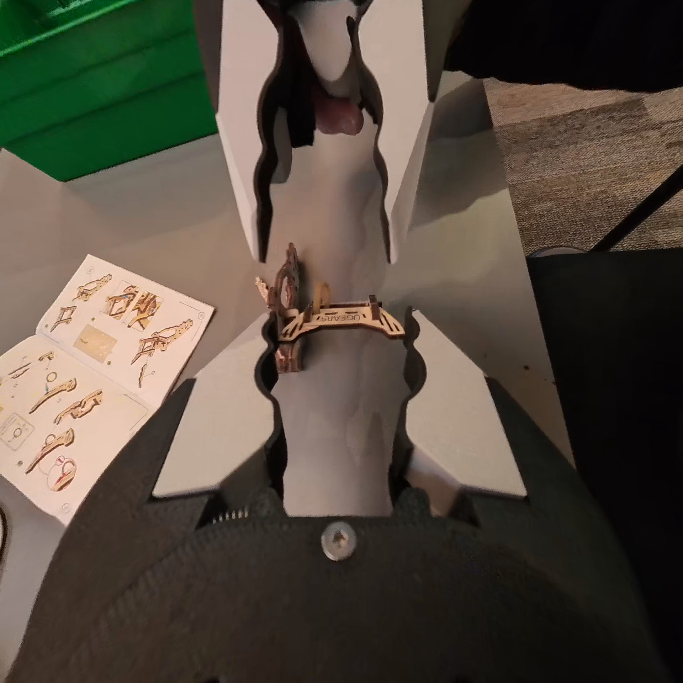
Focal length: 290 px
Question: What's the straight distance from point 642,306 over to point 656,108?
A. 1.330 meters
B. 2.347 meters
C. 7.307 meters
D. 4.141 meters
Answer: A

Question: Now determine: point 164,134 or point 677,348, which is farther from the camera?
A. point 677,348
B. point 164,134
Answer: B

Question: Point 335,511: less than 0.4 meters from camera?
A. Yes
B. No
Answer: A

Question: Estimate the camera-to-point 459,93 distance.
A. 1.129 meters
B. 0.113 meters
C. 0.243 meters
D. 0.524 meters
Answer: C

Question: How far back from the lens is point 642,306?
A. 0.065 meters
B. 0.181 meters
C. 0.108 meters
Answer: B

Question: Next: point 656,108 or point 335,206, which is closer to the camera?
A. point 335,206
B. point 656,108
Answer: A

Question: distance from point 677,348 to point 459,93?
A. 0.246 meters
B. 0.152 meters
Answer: A

